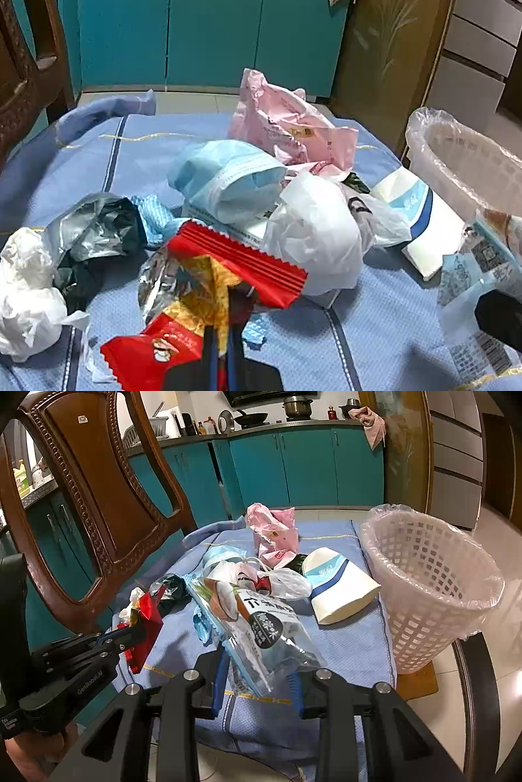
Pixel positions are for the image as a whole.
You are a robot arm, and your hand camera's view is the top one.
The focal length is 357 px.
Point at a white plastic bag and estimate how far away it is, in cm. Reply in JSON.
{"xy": [315, 234], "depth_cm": 17.8}
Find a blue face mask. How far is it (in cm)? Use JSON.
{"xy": [228, 176], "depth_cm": 23.0}
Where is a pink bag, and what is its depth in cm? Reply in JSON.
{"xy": [287, 124], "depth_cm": 29.9}
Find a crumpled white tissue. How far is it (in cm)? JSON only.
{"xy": [23, 298], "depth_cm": 17.0}
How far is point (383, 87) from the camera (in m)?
1.212
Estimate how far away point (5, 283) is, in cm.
17.8
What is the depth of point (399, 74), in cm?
108.4
